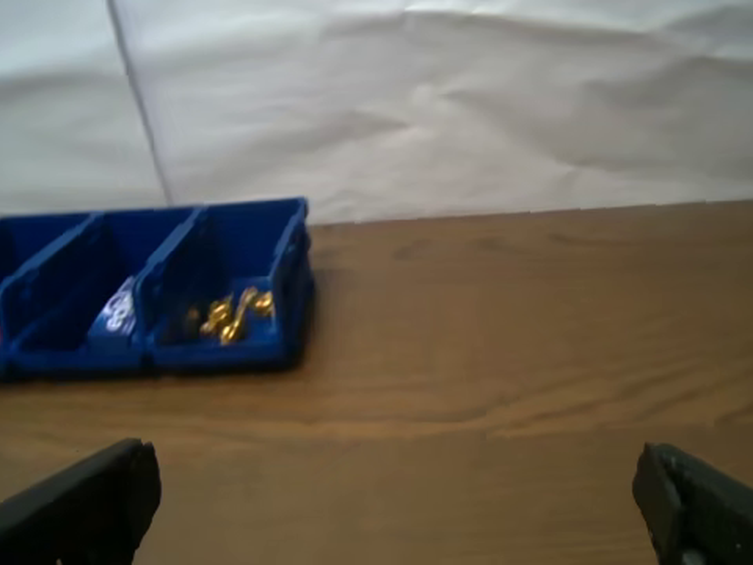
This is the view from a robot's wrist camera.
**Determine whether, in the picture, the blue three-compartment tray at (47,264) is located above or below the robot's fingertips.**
Above

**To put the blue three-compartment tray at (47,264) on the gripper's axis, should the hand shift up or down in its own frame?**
Down

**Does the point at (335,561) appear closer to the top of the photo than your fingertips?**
No

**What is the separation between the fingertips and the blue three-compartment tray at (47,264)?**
About 40.0 centimetres

